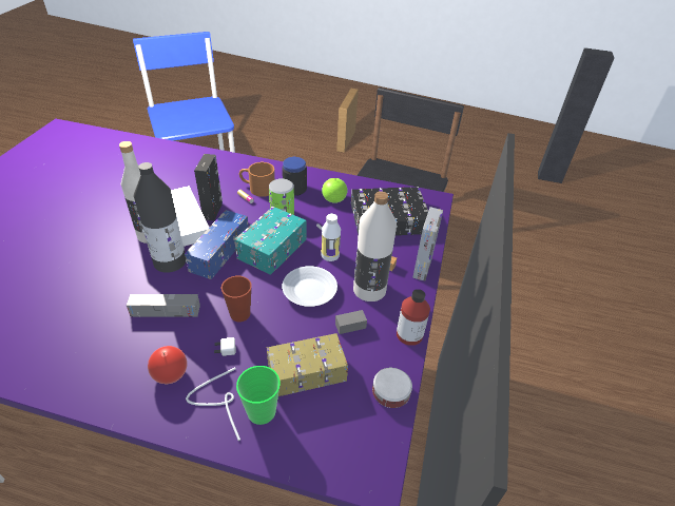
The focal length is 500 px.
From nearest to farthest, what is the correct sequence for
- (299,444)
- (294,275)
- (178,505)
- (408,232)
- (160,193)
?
(299,444)
(160,193)
(294,275)
(408,232)
(178,505)

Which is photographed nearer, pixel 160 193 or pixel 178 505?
pixel 160 193

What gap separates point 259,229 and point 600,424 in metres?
1.683

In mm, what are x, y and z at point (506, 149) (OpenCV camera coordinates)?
(488, -300, 1441)

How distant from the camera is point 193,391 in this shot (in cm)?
108.7

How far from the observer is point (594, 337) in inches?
95.43

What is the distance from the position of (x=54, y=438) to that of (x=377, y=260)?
1.574m

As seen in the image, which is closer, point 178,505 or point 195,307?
point 195,307

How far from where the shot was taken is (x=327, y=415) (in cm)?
106.3

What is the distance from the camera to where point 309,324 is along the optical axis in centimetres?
124.3

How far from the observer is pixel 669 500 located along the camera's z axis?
1870 mm

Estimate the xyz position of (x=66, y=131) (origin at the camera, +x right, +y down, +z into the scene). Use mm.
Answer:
(-1010, -455, 1864)

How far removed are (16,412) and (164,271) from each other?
121.7cm

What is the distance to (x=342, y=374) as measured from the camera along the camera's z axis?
1104 millimetres

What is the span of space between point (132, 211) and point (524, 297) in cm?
200.2

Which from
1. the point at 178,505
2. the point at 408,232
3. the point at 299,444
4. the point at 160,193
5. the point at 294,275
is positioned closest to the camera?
the point at 299,444

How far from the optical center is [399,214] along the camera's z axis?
1490 millimetres

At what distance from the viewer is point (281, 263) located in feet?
4.555

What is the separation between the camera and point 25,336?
1.179m

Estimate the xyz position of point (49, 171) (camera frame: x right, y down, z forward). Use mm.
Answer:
(-966, -274, 1672)

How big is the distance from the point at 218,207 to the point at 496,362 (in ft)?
3.206

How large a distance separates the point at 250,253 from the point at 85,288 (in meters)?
0.431
